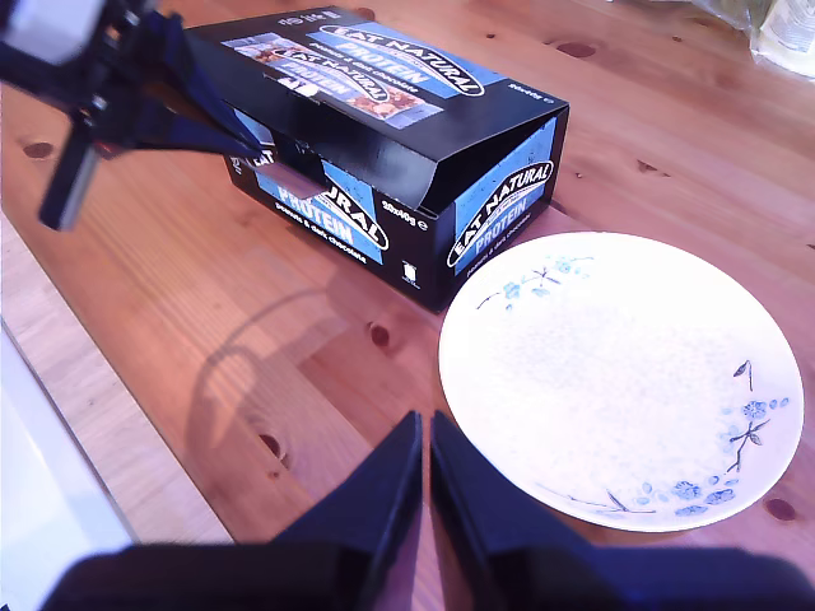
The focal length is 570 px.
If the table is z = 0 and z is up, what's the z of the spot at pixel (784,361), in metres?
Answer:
approx. 0.035 meters
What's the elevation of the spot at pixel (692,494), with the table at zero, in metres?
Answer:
approx. 0.016 meters
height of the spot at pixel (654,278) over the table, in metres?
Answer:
approx. 0.024 meters
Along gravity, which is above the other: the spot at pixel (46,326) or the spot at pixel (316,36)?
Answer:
the spot at pixel (316,36)
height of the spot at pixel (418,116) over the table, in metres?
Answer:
approx. 0.108 meters
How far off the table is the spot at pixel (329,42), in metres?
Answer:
approx. 0.105 meters
